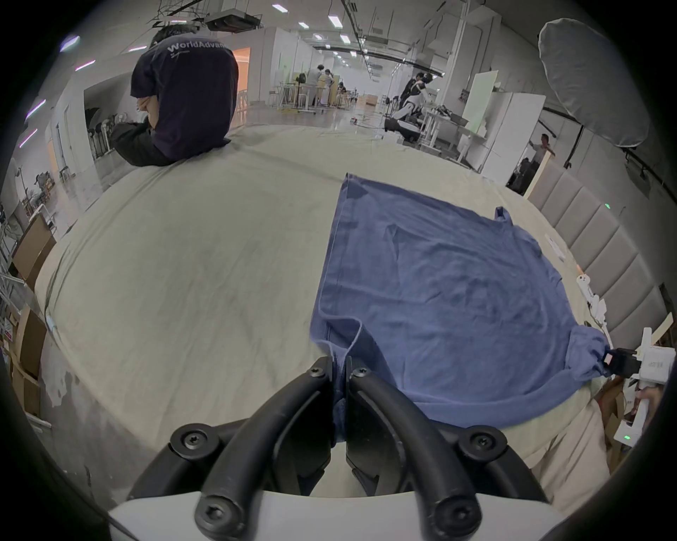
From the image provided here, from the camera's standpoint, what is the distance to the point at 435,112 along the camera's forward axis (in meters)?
2.772

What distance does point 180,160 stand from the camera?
0.466 meters

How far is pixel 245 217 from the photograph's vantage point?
0.301 m

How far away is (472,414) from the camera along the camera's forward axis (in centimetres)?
15.2

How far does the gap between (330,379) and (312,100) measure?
661.7 cm

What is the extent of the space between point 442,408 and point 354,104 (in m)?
7.131

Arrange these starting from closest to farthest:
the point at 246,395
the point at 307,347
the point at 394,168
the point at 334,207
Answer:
the point at 246,395, the point at 307,347, the point at 334,207, the point at 394,168

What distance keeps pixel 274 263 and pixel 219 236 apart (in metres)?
0.108

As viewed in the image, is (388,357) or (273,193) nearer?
(388,357)

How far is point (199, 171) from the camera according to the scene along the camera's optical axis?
40.9cm

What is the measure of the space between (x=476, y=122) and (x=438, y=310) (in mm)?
4179

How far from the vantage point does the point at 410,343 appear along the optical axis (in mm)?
202

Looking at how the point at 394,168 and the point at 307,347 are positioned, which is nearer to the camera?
the point at 307,347

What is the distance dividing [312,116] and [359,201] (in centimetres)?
481.9

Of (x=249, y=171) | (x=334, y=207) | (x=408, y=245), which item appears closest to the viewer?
(x=408, y=245)

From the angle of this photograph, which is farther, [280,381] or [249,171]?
[249,171]

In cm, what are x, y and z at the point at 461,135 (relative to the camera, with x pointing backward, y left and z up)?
(-352.4, -295.8, 328.1)

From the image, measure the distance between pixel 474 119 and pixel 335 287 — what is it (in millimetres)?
4341

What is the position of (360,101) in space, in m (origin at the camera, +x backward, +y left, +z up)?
(-4.762, -0.678, 5.290)

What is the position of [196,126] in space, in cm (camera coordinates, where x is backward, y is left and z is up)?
(-42.1, 45.3, 46.2)

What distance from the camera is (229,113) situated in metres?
0.486

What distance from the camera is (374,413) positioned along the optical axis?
6.3cm

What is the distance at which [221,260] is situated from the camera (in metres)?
0.238
